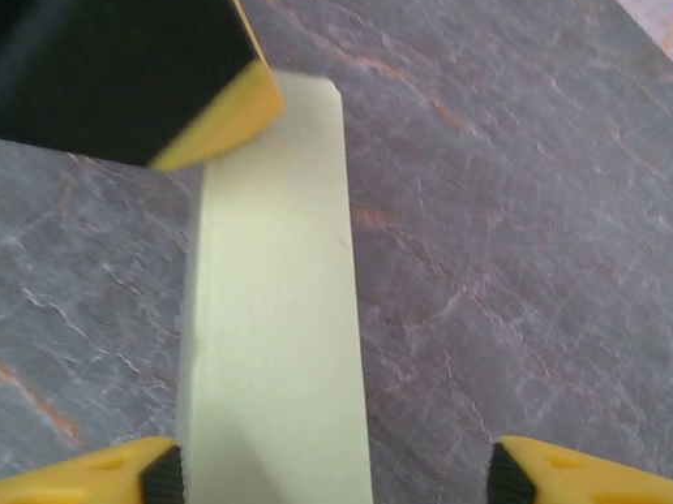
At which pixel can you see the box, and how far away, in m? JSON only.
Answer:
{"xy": [270, 352], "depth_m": 0.121}

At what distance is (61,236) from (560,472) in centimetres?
21.5

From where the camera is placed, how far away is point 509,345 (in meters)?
0.262

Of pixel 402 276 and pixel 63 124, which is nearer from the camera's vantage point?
pixel 63 124

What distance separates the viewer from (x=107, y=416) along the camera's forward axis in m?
0.194

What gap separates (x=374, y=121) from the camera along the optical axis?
30.3 cm

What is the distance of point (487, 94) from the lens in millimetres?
343

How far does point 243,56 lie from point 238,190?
4.1 centimetres

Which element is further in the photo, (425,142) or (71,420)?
(425,142)

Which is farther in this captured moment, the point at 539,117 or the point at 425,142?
the point at 539,117

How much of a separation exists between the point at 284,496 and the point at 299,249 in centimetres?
6.0

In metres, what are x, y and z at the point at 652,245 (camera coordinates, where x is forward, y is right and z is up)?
(0.327, 0.203, 0.004)

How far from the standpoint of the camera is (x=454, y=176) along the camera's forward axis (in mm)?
302

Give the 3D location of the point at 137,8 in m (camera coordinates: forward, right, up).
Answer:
(0.090, -0.035, 0.043)

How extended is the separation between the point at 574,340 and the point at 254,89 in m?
0.236

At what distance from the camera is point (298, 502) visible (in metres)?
0.108

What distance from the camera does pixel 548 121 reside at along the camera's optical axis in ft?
1.147

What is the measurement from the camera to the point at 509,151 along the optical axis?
325 mm
